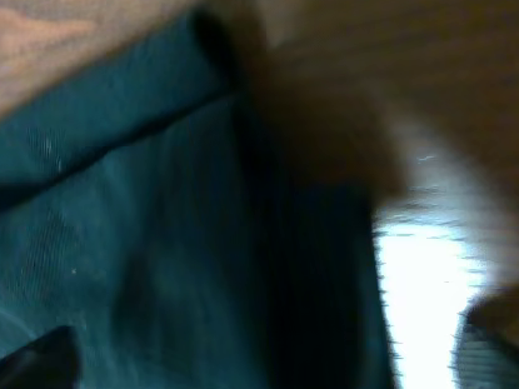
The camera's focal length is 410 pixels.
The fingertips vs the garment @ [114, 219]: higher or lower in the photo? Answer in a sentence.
The fingertips are lower in the photo.
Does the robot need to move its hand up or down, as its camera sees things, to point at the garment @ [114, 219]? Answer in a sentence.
That's a move up.
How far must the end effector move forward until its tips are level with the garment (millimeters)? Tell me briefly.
Around 24 mm forward.
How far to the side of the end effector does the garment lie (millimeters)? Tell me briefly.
Should be 39 mm left.
